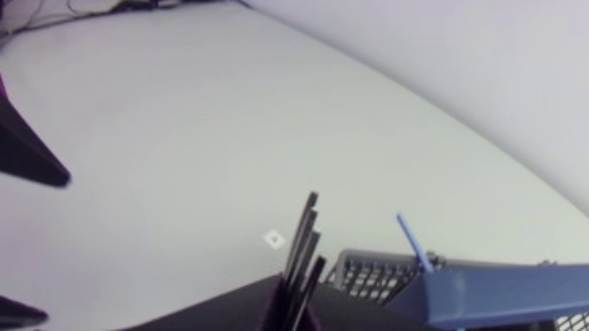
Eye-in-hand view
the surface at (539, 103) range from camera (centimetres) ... 45.4
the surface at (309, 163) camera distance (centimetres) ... 43.3
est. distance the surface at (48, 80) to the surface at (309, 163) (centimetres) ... 45.9
